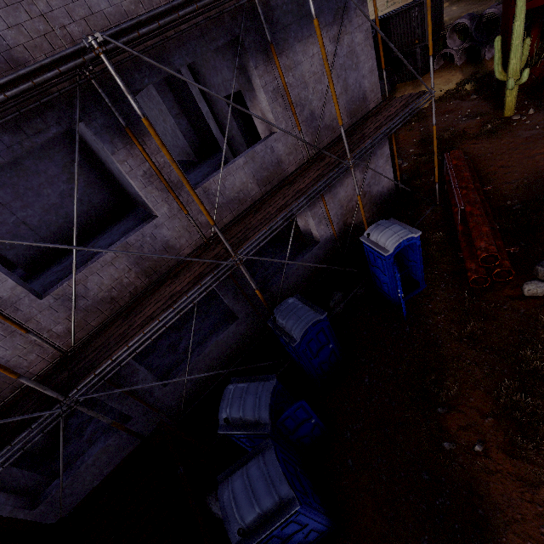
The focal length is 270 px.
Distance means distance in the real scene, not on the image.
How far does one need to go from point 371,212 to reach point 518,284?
17.5 feet

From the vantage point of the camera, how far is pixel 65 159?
11.2 meters

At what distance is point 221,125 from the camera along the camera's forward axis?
1033cm

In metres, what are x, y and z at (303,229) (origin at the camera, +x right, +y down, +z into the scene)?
(1.27, -1.72, 11.14)

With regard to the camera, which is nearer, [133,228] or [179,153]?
[133,228]

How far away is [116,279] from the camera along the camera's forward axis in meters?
6.27

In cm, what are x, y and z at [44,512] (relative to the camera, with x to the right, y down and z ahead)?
(-582, 615, 696)

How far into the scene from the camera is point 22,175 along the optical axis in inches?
416

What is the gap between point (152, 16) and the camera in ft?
12.8

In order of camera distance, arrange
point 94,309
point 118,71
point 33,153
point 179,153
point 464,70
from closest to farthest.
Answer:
1. point 118,71
2. point 94,309
3. point 33,153
4. point 179,153
5. point 464,70

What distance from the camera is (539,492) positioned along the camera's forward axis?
4.73 metres

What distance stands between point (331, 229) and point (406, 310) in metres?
3.79

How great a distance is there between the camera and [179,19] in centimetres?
549

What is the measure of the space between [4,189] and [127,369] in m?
9.24

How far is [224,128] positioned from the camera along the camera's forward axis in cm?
1031

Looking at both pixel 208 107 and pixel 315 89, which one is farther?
pixel 208 107

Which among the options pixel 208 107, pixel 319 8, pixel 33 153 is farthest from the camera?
pixel 33 153

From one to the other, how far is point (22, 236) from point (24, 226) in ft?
1.41

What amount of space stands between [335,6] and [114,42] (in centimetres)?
675

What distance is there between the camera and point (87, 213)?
12156mm

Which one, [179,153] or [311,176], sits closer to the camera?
[311,176]

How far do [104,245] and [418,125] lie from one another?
18.6 meters

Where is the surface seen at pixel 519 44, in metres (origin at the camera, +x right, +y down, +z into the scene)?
(10.68, -9.80, 11.72)
